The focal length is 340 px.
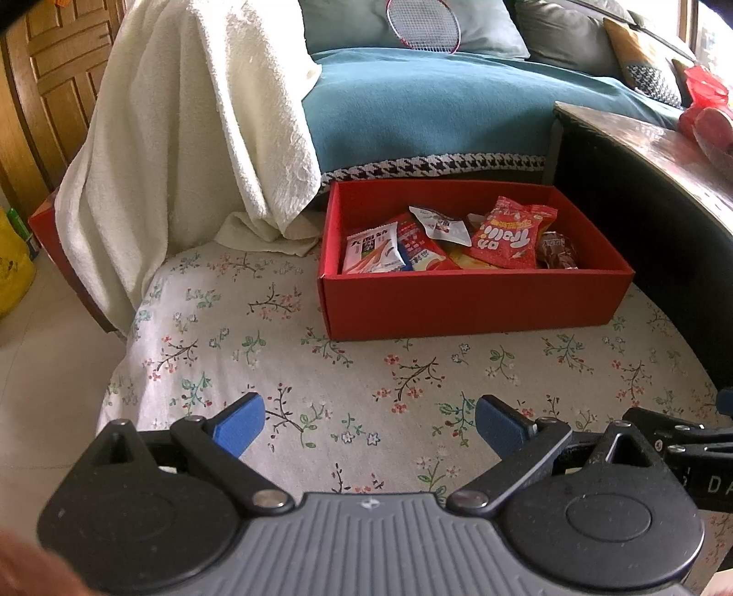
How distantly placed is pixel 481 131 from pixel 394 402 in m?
0.335

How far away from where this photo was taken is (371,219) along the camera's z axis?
39.8 centimetres

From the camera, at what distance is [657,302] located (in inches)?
11.60

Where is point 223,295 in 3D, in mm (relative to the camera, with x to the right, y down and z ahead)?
(-152, -22, 333)

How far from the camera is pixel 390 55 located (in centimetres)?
57.8

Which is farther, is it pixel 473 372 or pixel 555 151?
pixel 555 151

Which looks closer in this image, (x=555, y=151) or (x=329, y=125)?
(x=329, y=125)

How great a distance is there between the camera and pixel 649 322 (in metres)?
0.284

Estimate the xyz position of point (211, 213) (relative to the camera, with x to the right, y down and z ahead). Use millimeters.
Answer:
(-196, -128, 378)

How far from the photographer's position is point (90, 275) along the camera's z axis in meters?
0.348

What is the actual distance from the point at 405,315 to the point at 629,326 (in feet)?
0.815

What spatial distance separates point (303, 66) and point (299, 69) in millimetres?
53

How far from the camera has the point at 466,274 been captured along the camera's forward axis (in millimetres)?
240

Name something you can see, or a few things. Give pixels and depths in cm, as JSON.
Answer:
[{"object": "blue sofa cover", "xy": [412, 115], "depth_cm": 33.6}, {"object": "white packet", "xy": [374, 248], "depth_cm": 32.2}, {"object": "red gummy bag", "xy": [511, 234], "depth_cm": 32.8}, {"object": "small white-and-red sachet", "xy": [440, 223], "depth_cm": 34.2}, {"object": "red box", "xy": [477, 298], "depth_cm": 25.7}, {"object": "flowered cushion", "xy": [275, 367], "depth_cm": 27.3}]

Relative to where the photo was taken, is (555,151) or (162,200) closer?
(162,200)

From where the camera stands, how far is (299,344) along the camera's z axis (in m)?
0.289

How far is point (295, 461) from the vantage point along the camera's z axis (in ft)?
0.722

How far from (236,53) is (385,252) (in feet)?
0.822
